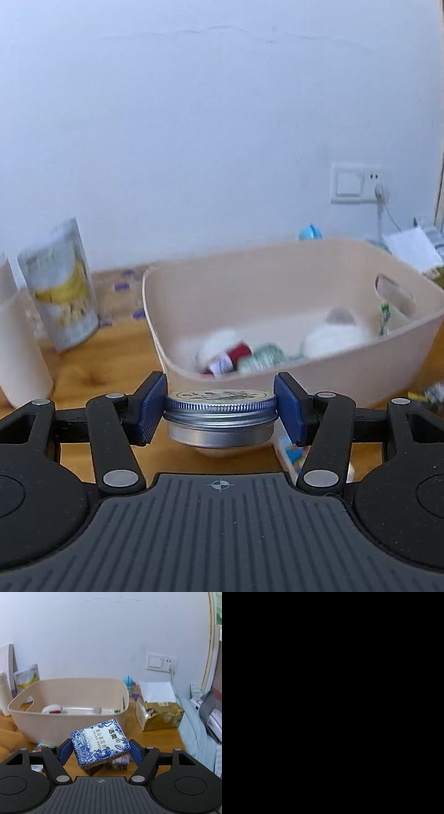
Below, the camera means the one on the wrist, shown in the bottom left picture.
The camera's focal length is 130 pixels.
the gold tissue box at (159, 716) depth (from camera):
334 millimeters.
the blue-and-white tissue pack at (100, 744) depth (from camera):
121 millimeters.
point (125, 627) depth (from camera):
536 millimeters.
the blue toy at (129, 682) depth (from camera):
566 millimeters.
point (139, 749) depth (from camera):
101 millimeters.
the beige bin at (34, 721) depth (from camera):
230 millimeters.
